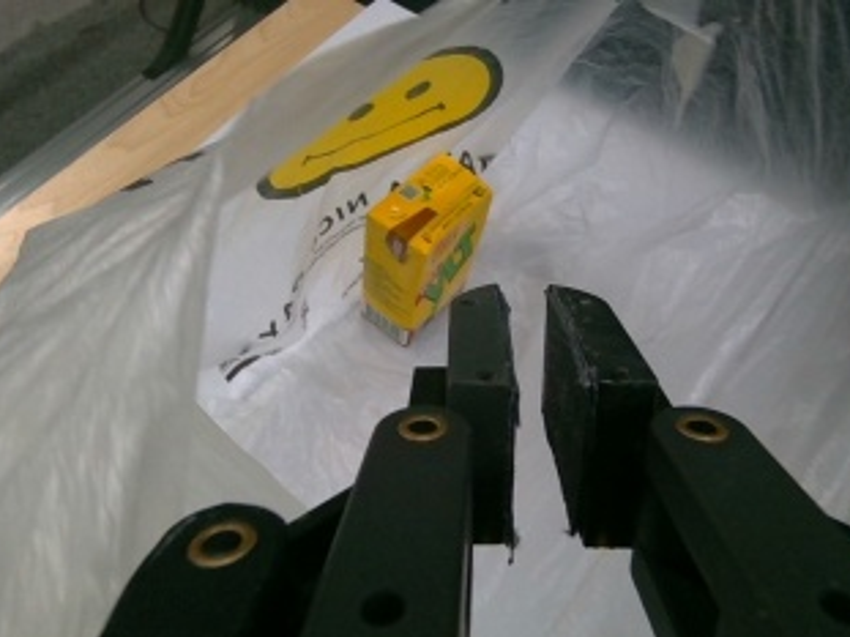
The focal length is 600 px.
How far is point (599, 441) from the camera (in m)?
0.080
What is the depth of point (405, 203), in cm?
31.7
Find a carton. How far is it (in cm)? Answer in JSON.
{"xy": [425, 247], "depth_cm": 30.6}
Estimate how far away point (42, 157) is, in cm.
121.8
